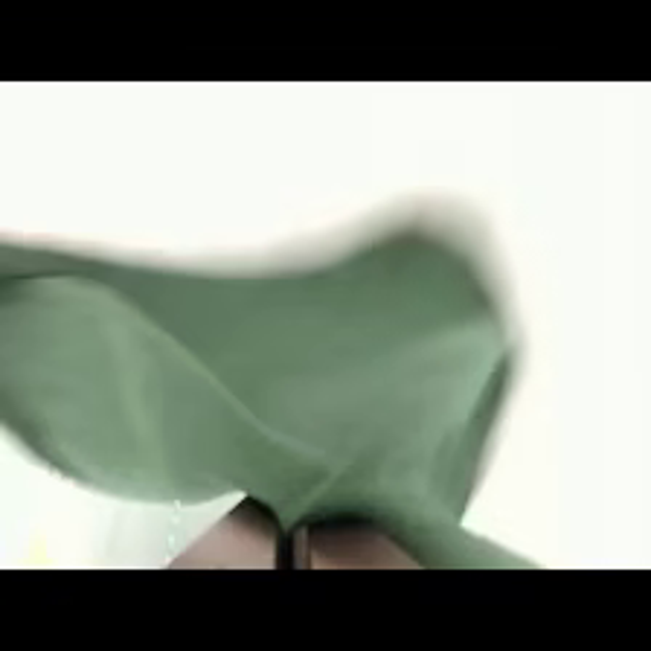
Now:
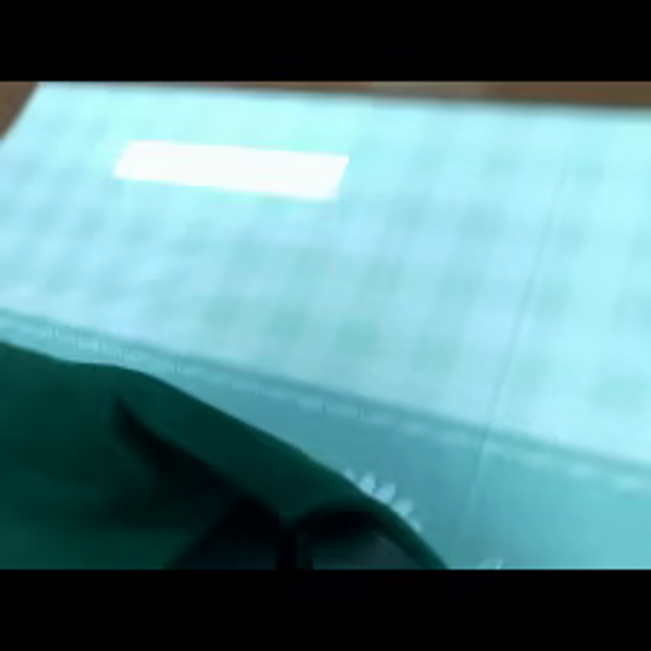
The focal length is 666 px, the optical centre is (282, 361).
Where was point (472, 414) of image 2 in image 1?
[465, 515]
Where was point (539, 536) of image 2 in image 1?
out of view
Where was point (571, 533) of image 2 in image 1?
out of view
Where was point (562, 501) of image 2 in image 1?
out of view
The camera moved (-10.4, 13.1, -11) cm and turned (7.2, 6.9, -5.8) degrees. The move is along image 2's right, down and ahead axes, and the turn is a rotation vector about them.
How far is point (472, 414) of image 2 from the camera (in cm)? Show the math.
In image 1: (465, 515)
Lens distortion: small
Corrected for the turn = (465, 515) rotated by (-7.2, -6.9, 5.8) degrees = (366, 615)
Parallax in y = 615 - 414 = 201 px
Pixels from centre = 615 - 361 = 254 px
Depth = (focal length * move down - pixels from centre * move ahead) / parallax = (666 * 13.1 - 254 * (-11)) / 201 = (8724.6 - (-2794)) / 201 = 11518.6 / 201 = 57.3 cm
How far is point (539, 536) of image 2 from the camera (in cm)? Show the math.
In image 1: out of view, so can't triangulate
Estimated depth ~ 51.4 cm
